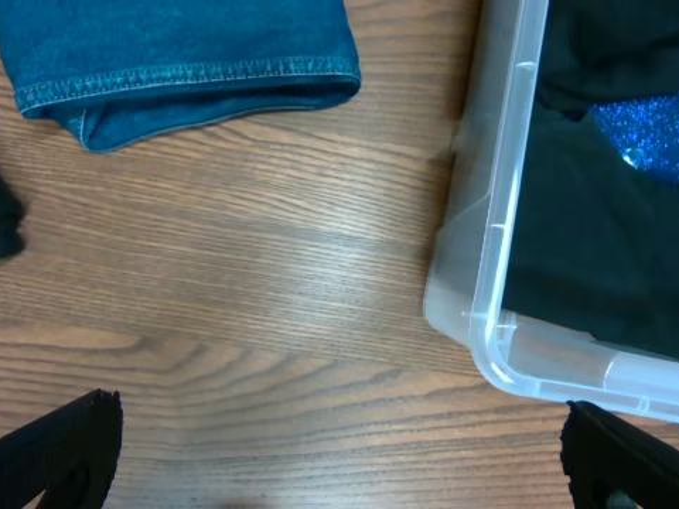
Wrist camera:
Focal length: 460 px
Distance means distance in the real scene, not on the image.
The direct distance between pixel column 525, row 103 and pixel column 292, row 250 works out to 18 centimetres.
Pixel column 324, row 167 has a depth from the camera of 34 centimetres.
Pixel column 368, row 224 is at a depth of 34 centimetres.
